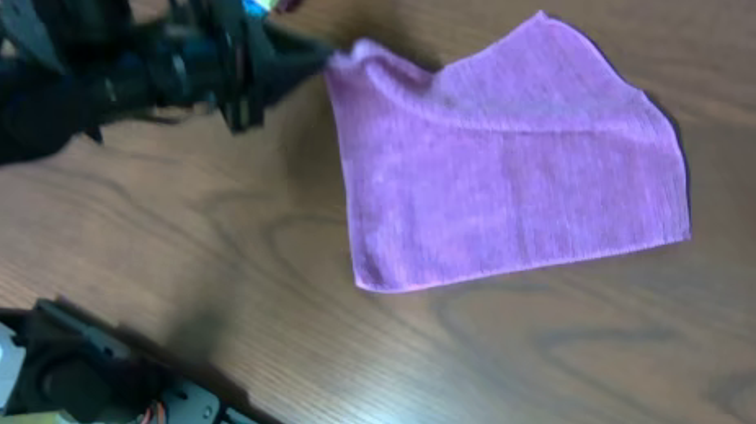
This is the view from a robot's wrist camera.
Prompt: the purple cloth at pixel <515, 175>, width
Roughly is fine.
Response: ~12 inches.

